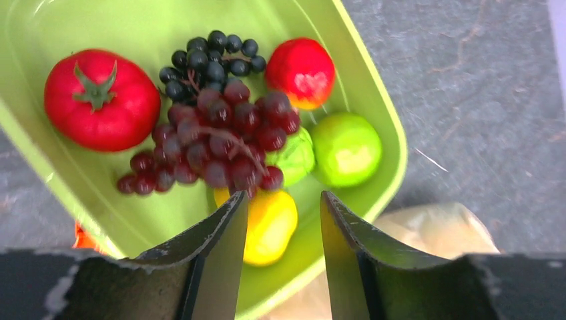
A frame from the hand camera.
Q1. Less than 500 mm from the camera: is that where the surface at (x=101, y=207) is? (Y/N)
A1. Y

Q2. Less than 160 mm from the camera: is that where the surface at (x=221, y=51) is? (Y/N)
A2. N

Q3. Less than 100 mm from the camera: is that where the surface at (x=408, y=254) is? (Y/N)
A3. Y

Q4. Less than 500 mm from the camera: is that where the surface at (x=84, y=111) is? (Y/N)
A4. Y

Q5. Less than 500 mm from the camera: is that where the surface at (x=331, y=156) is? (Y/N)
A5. Y

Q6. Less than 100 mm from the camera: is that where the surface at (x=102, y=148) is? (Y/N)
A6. N

